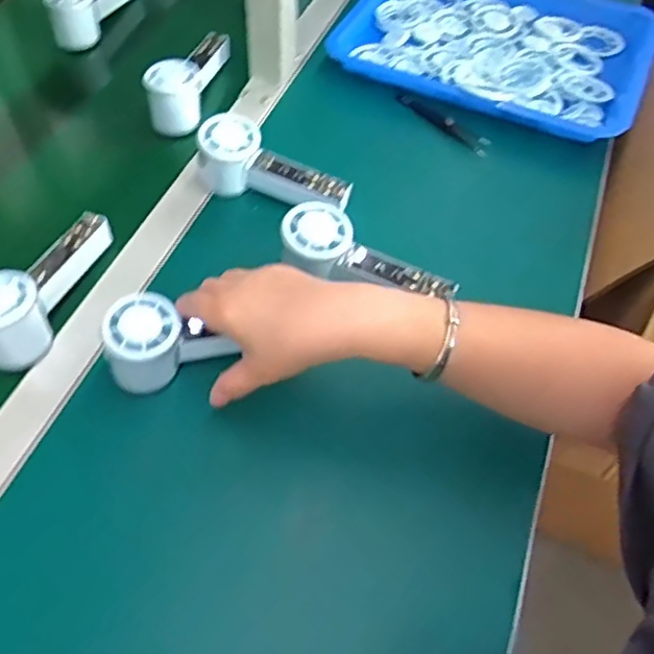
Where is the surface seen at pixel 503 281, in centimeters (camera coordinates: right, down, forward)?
(23.1, -6.3, 88.3)

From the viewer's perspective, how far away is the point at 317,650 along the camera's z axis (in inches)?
22.22

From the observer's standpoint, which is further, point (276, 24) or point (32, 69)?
point (32, 69)

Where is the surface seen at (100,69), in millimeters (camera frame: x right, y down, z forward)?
(-293, -334, 789)

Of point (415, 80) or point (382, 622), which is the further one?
point (415, 80)

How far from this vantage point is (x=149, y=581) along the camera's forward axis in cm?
55.8

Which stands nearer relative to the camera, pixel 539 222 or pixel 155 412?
pixel 155 412

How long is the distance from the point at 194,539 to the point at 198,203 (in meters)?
0.310

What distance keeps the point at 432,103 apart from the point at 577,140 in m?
0.151

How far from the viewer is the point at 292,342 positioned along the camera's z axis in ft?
1.410

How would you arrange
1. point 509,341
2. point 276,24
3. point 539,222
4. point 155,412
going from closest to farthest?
1. point 509,341
2. point 155,412
3. point 276,24
4. point 539,222

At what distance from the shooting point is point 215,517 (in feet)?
1.877

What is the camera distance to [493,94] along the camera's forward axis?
67.7 cm

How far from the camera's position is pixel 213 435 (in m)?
0.565

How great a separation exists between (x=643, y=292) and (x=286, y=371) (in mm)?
387

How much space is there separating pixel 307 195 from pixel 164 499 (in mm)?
298

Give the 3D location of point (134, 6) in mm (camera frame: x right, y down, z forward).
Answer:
(-253, -422, 797)

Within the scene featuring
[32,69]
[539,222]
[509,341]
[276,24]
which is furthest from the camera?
[32,69]

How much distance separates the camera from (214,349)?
1.642 feet

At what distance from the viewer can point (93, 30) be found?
0.740 m

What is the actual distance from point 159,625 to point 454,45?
2.222 ft

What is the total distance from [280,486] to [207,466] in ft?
0.214

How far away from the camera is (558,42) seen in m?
0.764
